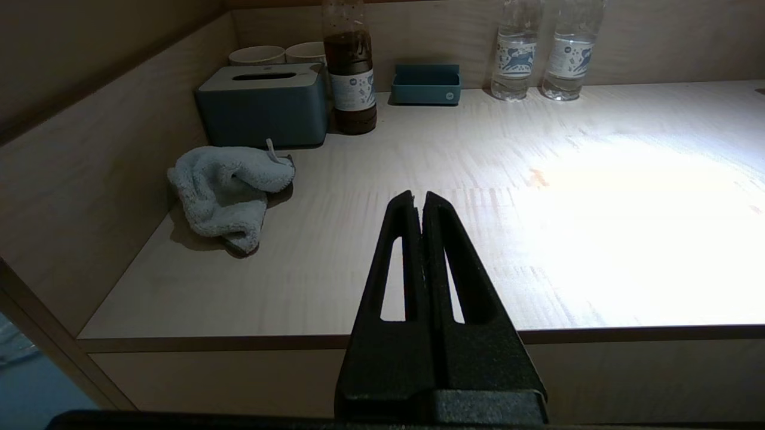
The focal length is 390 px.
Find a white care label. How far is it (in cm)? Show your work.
Position in the image: (516, 52)
Edges: (496, 56), (533, 61)
Apparent size = sqrt((533 - 496)**2 + (61 - 56)**2) = 37 px
Actual size ~ 5.8 cm
Depth = focal length * actual size / apparent size = 390 * 5.8 / 37 = 61.1 cm
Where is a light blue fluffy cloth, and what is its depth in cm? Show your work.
Position in the image: (224, 178)
Edges: (177, 161), (266, 207)
Apparent size = sqrt((266 - 177)**2 + (207 - 161)**2) = 100 px
Actual size ~ 10.1 cm
Depth = focal length * actual size / apparent size = 390 * 10.1 / 100 = 39.4 cm
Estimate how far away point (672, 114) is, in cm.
60.2
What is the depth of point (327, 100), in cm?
57.6
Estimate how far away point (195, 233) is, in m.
0.413
